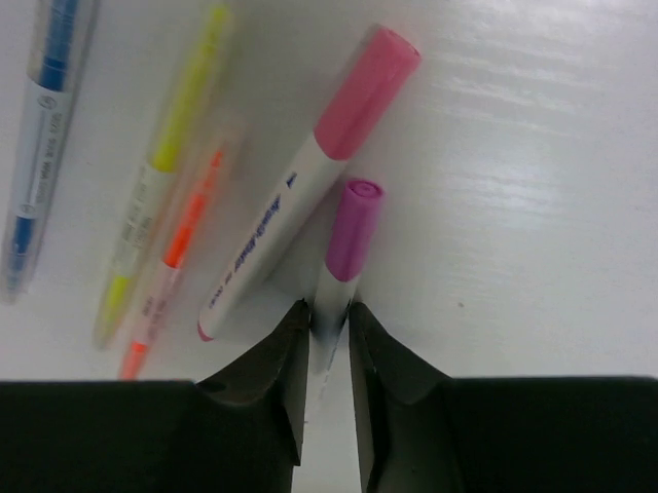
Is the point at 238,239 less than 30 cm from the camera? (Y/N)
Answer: Y.
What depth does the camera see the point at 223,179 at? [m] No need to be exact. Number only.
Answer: 0.12
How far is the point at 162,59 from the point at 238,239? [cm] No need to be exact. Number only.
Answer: 6
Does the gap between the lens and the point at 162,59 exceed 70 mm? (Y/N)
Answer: Y.
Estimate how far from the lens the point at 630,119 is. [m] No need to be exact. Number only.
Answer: 0.10
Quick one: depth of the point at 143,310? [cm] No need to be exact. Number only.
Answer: 16
